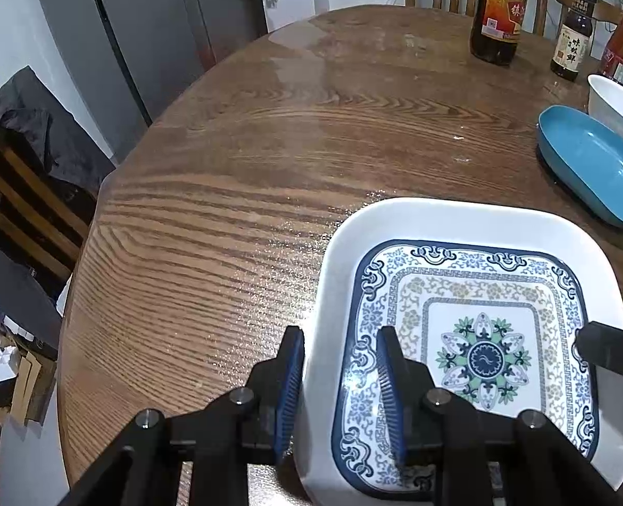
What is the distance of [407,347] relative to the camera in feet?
0.41

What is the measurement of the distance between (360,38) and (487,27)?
0.565 ft

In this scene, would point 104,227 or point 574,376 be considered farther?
point 104,227

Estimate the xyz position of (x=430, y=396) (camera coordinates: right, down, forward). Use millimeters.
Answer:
(31, 38, 74)

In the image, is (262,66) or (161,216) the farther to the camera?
(262,66)

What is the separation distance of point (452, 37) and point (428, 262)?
16.13 inches

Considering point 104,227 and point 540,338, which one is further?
point 104,227

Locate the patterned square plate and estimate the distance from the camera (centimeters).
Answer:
[478, 332], 12.4 centimeters

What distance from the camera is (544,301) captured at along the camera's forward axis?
0.409ft

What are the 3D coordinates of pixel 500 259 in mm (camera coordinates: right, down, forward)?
(97, 3, 142)

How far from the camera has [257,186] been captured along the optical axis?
0.22 meters

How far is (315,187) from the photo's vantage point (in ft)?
0.69

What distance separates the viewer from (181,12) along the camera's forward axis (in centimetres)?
76.2

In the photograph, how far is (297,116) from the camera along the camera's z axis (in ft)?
0.85

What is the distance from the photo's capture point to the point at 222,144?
0.25 m

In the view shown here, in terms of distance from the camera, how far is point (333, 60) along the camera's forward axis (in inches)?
12.60

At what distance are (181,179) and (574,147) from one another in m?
0.34

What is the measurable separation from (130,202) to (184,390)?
0.16 m
